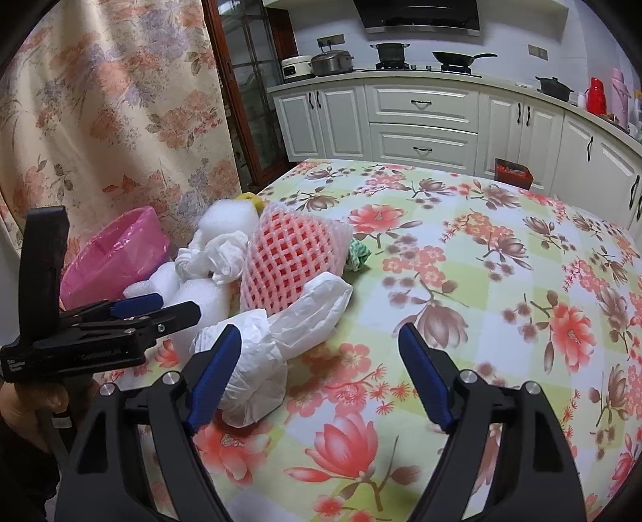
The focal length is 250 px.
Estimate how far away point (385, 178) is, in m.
0.411
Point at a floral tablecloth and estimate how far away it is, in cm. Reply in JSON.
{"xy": [502, 281], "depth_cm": 21.0}
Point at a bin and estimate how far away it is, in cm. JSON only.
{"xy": [116, 257], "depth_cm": 25.8}
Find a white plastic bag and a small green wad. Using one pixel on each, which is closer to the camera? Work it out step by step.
White plastic bag: at (281, 333), depth ≈ 15.0 cm
Small green wad: at (358, 257), depth ≈ 25.0 cm
Comparison: 15.0 < 25.0
Closer: white plastic bag
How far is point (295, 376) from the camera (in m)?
0.190
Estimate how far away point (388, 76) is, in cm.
114.3
